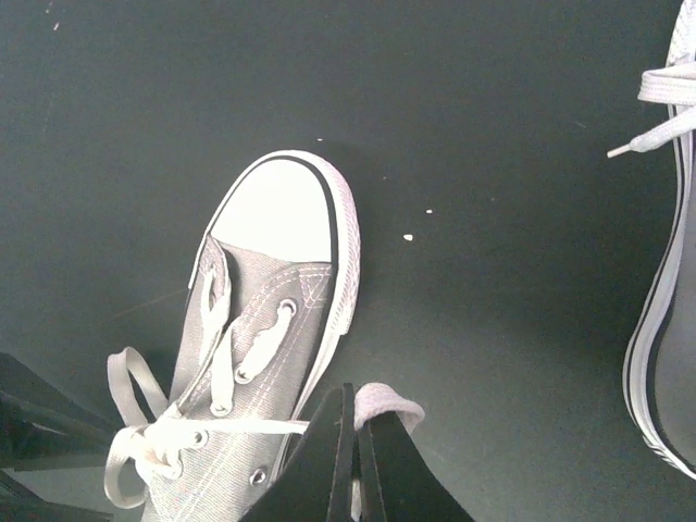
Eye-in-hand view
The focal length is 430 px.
Input: does the spot at pixel (198, 66) sit further than 40 cm away from the lens
Output: no
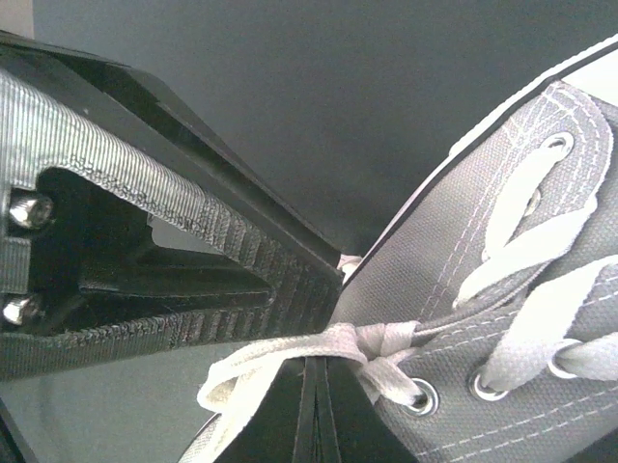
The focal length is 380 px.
Input: does the spot at pixel (172, 418) sit further than 40 cm away from the lens
Output: no
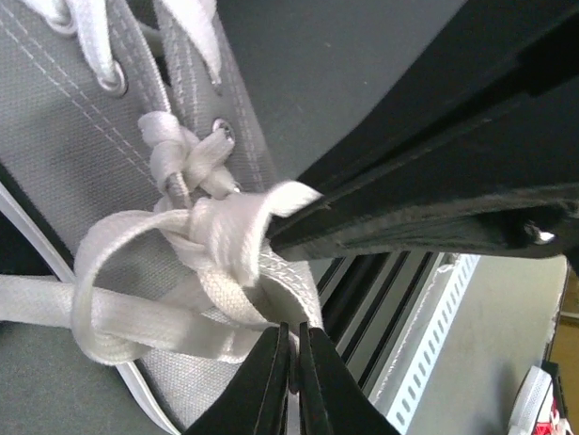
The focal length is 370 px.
Input: does the spot at pixel (436, 255) sit further than 20 cm away from the lens
Output: yes
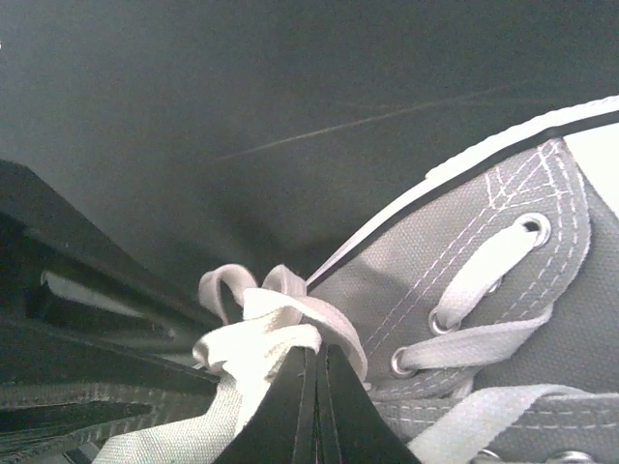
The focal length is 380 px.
Input: does the spot at pixel (265, 399) sit further than 10 cm away from the lens
Output: no
